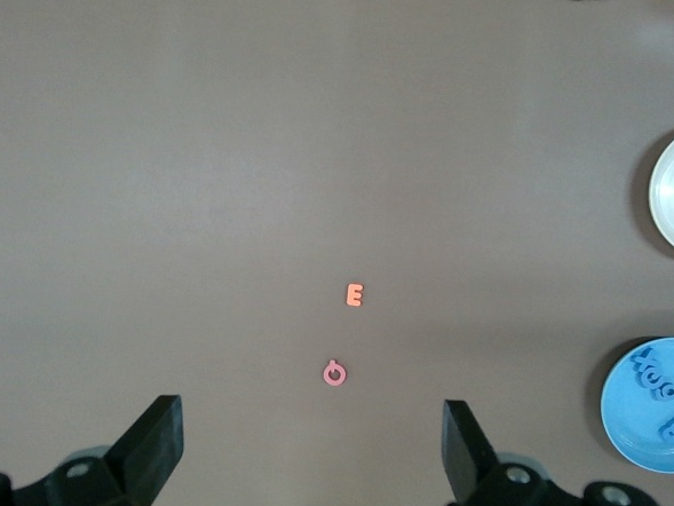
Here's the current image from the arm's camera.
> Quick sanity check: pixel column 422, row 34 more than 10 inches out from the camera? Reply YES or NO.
YES.
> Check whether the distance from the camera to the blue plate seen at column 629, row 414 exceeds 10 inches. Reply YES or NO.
YES.
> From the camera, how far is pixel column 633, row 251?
25.1 inches.
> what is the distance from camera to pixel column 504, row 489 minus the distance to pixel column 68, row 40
-22.2 inches.
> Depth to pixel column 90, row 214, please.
26.6 inches.
